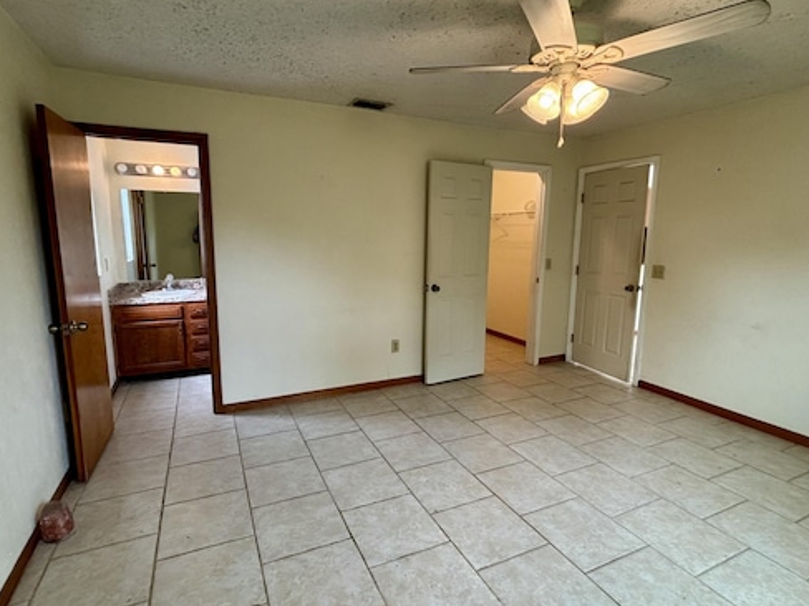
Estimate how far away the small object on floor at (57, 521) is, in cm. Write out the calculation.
Edges: (55, 499), (55, 543)
Physical span ≈ 19.4 cm
Apparent span = 543 − 499 = 44 px
Focal length ≈ 420 px
Depth = focal length × physical span / apparent span = 420 × 19.4 / 44 = 185.2 cm
